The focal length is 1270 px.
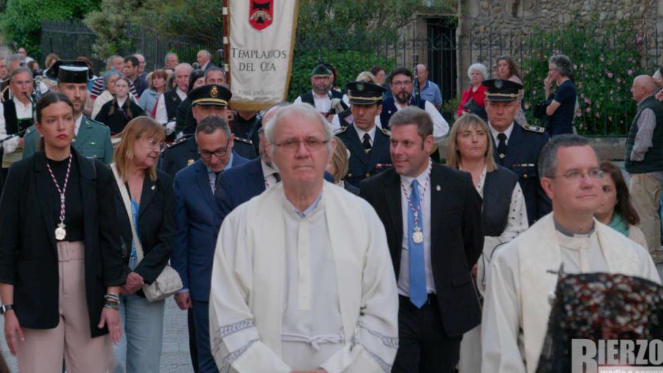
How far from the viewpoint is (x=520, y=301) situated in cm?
493

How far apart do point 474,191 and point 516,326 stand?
192 centimetres

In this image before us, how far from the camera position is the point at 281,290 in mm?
5123

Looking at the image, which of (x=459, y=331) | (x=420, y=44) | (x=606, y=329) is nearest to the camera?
(x=606, y=329)

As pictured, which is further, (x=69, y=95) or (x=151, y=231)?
(x=69, y=95)

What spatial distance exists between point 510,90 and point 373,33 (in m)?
14.3

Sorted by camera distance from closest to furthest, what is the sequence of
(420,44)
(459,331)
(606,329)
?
1. (606,329)
2. (459,331)
3. (420,44)

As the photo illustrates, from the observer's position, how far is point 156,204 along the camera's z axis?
7.31m

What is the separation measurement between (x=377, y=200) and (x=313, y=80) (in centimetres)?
739

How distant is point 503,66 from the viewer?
48.4 ft

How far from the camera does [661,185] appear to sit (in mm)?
12774

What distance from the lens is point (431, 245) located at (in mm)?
6618

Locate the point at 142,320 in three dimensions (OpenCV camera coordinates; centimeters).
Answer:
(-109, 77, 733)

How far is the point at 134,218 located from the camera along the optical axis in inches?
288

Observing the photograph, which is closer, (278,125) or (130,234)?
(278,125)

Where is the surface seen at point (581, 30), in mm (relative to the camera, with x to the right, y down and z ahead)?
(4438, -2774, 22580)

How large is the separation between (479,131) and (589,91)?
46.3 feet

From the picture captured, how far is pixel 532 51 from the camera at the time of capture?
2241cm

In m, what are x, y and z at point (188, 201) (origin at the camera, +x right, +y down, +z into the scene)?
(-0.84, 0.09, 7.41)

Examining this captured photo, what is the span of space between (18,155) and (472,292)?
5.43 metres

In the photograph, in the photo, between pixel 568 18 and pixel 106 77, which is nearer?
pixel 106 77

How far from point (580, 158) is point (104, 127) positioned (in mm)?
4450

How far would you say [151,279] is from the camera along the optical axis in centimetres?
712
